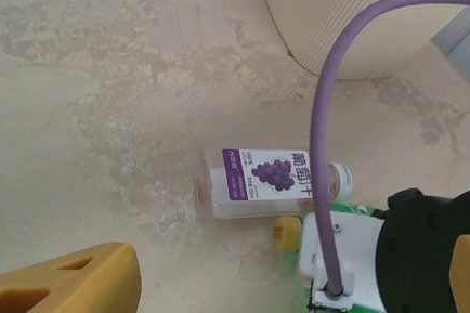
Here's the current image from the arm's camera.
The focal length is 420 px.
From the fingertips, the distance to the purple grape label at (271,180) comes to 308 millimeters.
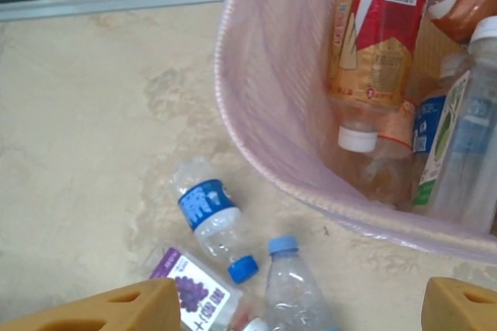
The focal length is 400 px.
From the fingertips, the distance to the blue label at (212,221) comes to 349 millimeters.
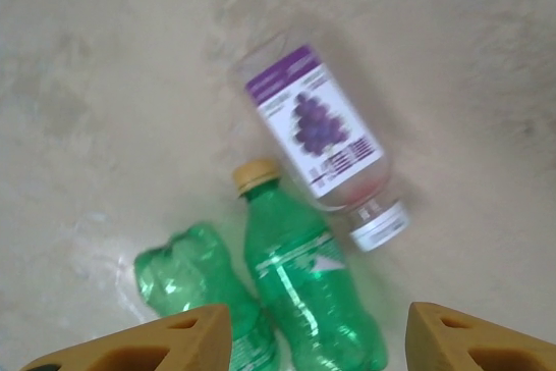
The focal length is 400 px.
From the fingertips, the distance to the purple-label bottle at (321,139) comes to 183 millimeters.
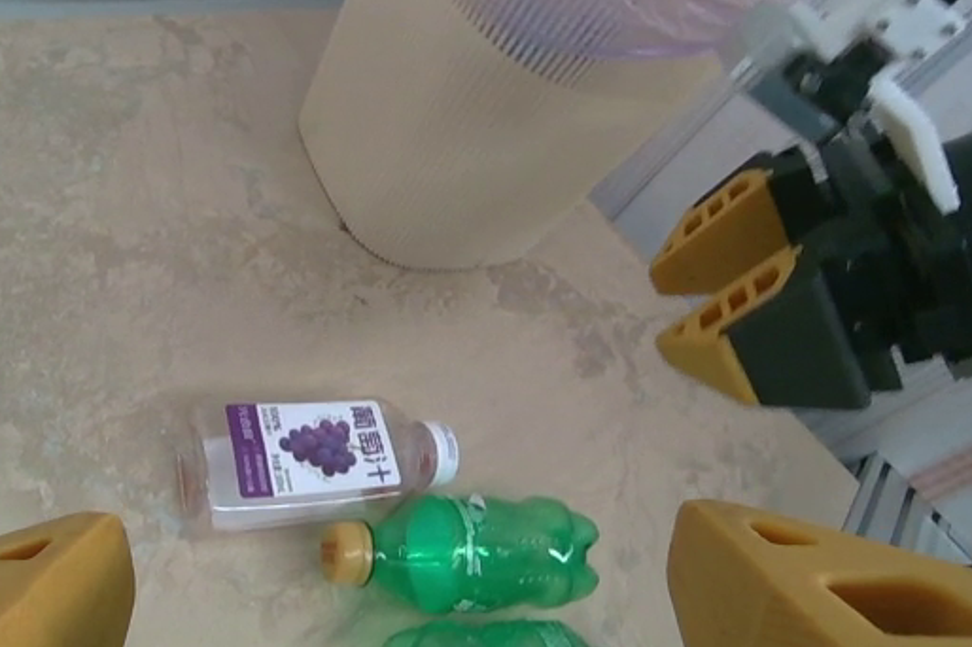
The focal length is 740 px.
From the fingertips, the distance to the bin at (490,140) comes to 400 millimeters.
